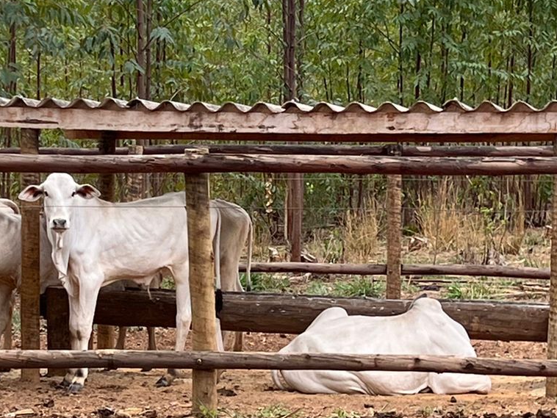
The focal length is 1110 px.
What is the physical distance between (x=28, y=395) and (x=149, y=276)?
154 cm

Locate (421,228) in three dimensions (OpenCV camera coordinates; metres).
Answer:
(1.86, 0.26, 14.69)

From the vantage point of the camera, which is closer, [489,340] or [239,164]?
[239,164]

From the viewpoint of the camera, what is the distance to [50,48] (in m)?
11.8

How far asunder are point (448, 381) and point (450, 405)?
50 centimetres

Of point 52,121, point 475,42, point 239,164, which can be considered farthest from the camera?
point 475,42

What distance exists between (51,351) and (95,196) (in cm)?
232

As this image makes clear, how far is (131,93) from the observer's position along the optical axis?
13.5m

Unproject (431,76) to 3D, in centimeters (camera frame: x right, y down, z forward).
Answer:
(237, -206, 1751)

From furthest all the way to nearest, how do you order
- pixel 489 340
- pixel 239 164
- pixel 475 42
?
pixel 475 42 → pixel 489 340 → pixel 239 164

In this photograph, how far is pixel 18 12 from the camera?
1165 cm

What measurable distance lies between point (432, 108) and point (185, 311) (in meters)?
2.36

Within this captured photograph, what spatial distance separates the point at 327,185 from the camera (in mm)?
17249

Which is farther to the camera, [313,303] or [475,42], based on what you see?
[475,42]

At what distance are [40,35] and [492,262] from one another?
18.7 feet

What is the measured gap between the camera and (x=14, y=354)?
567cm

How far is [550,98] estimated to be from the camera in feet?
56.9

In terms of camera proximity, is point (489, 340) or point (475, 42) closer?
point (489, 340)

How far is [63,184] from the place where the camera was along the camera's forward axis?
7573 millimetres

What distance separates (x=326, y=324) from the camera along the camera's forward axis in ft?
24.7

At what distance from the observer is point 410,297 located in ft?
36.5

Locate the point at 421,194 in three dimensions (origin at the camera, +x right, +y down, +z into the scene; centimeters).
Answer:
(197, -20, 1553)

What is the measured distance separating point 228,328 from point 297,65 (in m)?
7.97
